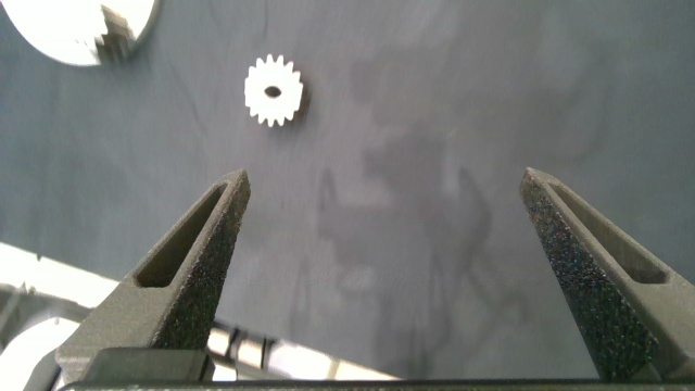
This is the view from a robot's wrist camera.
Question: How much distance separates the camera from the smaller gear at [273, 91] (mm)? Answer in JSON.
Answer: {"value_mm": 261}

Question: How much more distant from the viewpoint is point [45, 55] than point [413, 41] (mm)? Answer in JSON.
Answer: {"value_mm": 40}

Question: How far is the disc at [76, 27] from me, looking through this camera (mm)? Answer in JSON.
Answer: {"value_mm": 254}

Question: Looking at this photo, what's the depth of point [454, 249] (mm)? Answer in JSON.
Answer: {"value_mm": 276}

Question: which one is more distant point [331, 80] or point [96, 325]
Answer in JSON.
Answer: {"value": "point [331, 80]"}

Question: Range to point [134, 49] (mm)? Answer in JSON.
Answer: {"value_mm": 285}

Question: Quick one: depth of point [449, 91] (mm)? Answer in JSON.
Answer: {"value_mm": 259}

